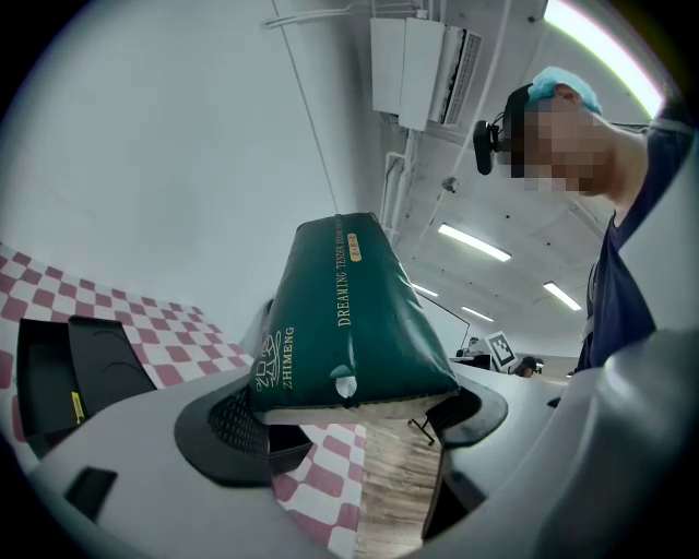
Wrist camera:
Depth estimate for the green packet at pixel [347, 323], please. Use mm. about 92 millimeters
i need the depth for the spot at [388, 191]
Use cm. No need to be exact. about 197 centimeters
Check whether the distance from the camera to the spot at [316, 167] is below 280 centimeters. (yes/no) yes
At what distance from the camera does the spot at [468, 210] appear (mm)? about 2434 millimeters
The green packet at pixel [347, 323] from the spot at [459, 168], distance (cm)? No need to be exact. about 290 centimeters
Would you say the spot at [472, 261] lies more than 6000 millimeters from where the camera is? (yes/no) no
